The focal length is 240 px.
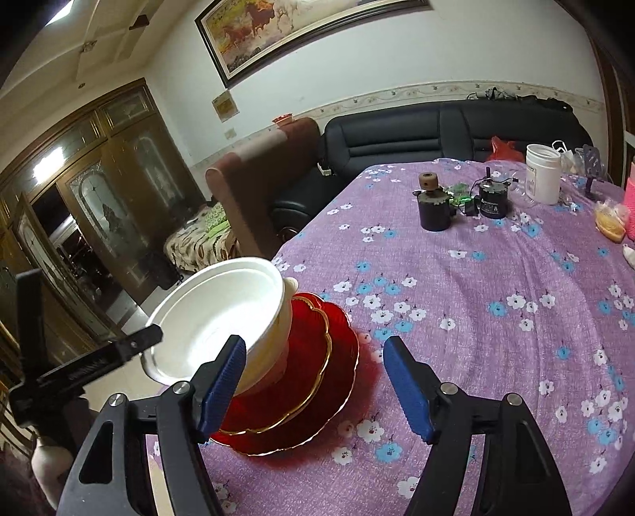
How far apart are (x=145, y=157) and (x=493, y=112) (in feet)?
11.410

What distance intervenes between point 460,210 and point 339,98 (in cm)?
159.1

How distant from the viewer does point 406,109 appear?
1167mm

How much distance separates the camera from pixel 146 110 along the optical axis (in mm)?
2070

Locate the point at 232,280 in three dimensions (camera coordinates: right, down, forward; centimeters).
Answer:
(-8.4, 0.7, 24.3)

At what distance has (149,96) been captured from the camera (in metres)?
2.033

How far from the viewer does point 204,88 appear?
1.827 metres

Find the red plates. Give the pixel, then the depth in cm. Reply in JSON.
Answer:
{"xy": [310, 377], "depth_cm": 18.5}

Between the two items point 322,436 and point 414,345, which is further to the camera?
point 414,345

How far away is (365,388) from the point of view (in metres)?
0.228

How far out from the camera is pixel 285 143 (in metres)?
1.434

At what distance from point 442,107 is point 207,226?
2065 millimetres

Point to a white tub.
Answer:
(543, 172)

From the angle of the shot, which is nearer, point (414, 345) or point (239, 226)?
point (414, 345)

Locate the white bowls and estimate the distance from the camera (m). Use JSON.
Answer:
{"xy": [214, 314], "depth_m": 0.240}

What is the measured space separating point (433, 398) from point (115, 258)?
319.7 centimetres

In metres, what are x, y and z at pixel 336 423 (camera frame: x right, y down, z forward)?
(0.022, 0.147, 0.207)

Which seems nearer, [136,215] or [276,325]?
[276,325]

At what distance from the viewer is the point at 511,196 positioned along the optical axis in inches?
13.88

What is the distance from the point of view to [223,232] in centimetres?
177.8
